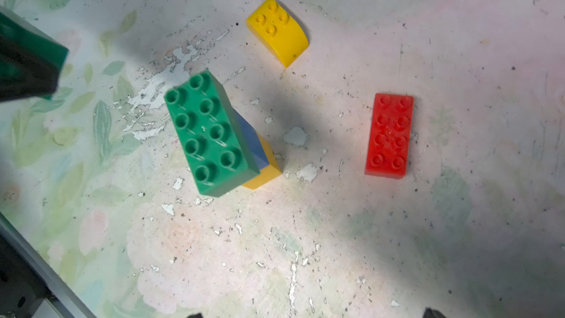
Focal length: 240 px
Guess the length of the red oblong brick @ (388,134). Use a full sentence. At full length, the red oblong brick @ (388,134) measures close to 6.6 centimetres.
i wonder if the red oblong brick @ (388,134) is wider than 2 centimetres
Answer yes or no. Yes
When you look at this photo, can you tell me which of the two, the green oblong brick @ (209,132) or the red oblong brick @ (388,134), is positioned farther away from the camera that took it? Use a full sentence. Comparing the green oblong brick @ (209,132) with the red oblong brick @ (388,134), the object at greater depth is the red oblong brick.
